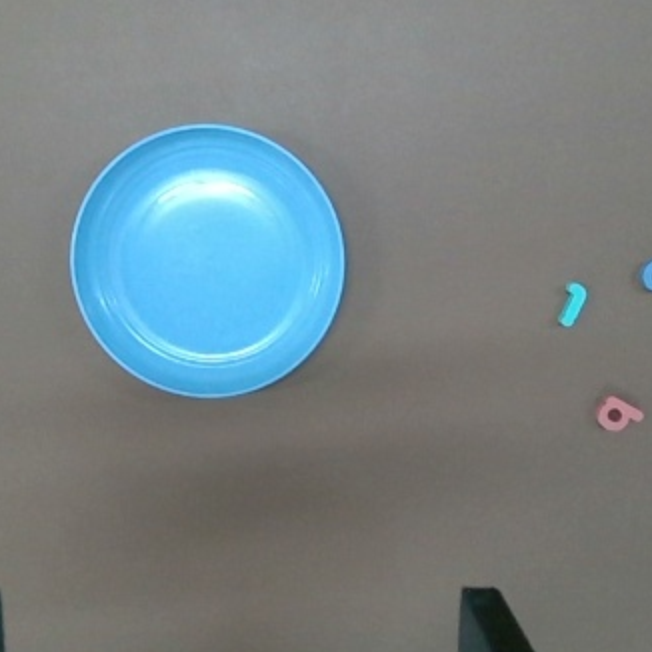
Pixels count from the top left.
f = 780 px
I'm wondering whether the blue plate is less wide than 10 centimeters.
A. No
B. Yes

A

please estimate depth for the blue plate
A. 57.8 centimeters
B. 27.5 centimeters
C. 13.1 centimeters

A

